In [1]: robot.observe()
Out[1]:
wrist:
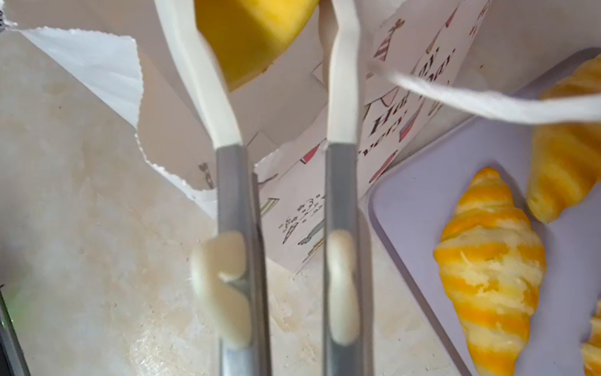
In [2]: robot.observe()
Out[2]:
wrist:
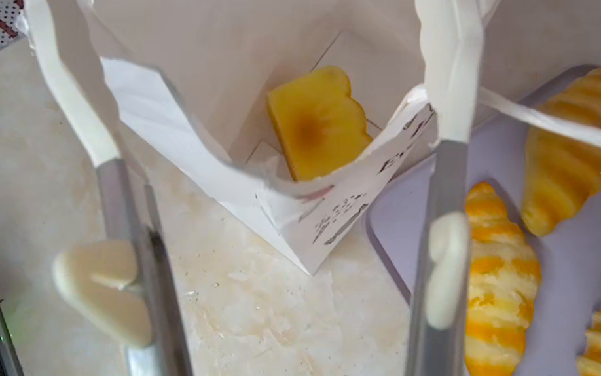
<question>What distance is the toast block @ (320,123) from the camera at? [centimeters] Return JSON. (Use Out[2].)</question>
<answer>{"result_cm": 35.9}</answer>
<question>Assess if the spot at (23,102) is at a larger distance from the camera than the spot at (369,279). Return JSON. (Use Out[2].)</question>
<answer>{"result": true}</answer>
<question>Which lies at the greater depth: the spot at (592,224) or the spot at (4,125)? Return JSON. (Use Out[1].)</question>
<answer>{"result": "spot at (4,125)"}</answer>
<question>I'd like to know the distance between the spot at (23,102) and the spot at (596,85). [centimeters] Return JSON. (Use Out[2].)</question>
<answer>{"result_cm": 55.4}</answer>
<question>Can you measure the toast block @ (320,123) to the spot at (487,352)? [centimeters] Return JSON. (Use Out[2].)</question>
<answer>{"result_cm": 20.8}</answer>
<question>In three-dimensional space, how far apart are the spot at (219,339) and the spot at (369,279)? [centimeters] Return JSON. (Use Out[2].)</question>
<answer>{"result_cm": 14.0}</answer>
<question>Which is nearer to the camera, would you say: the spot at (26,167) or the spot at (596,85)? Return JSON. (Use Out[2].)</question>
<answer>{"result": "spot at (596,85)"}</answer>
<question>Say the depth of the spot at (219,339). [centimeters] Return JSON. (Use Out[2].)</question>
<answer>{"result_cm": 38.5}</answer>
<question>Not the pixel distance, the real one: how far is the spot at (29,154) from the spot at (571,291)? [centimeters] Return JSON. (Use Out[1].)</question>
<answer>{"result_cm": 51.3}</answer>
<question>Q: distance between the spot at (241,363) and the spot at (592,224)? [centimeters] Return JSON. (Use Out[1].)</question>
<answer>{"result_cm": 39.6}</answer>
